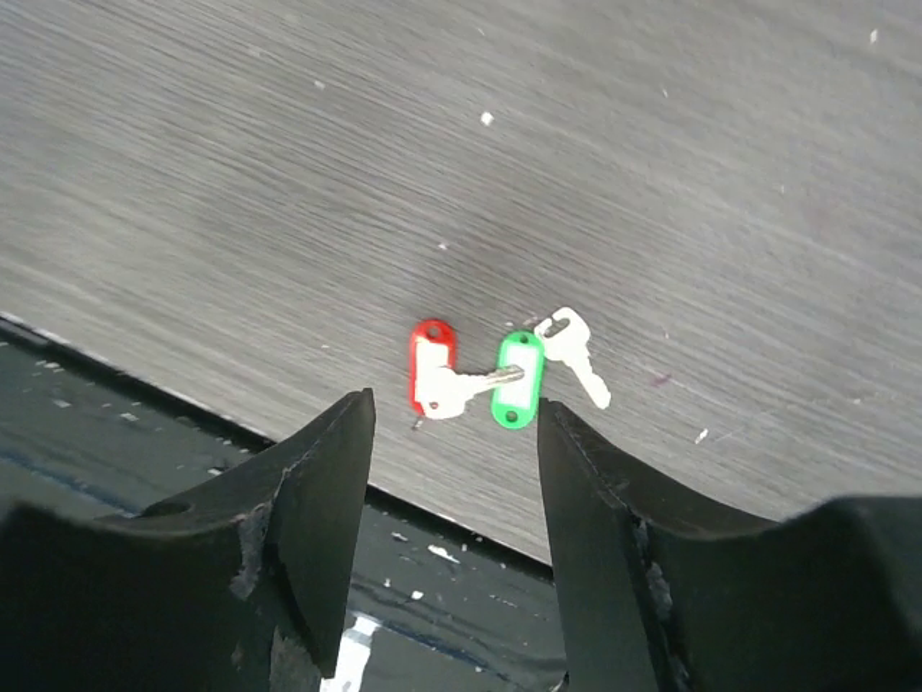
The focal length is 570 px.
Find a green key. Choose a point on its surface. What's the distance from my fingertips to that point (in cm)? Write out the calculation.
Where the fingertips would meet: pixel (452, 413), depth: about 14.9 cm
Green key: pixel (520, 349), depth: about 27.3 cm
Forward = object depth - fingertip depth = 27.3 - 14.9 = 12.4 cm
Right of the fingertips: about 3.1 cm
Down from the fingertips: about -1.6 cm
Straight-line distance = sqrt(forward^2 + right^2 + down^2) = sqrt(12.4^2 + 3.1^2 + (-1.6)^2) = 12.9 cm
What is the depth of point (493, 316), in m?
0.275
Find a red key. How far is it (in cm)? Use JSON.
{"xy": [434, 342], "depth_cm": 27.6}
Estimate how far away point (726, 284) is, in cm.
26.6
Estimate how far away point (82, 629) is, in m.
0.042
